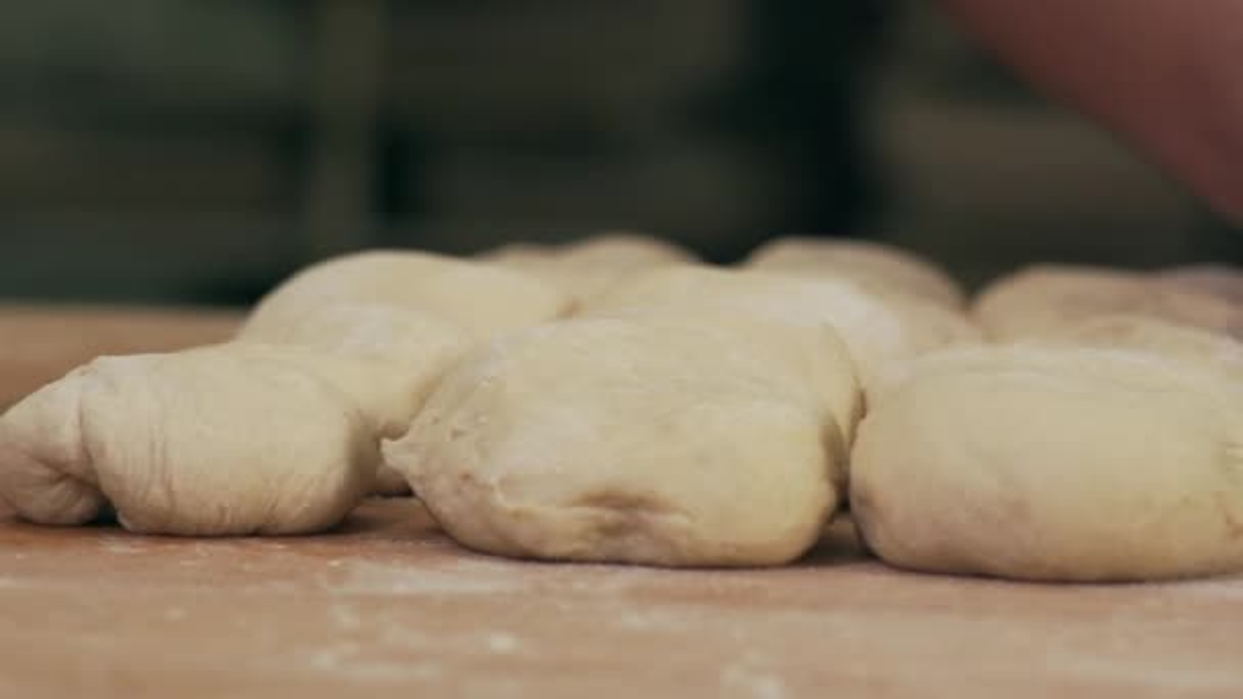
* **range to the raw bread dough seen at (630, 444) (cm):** 79.4
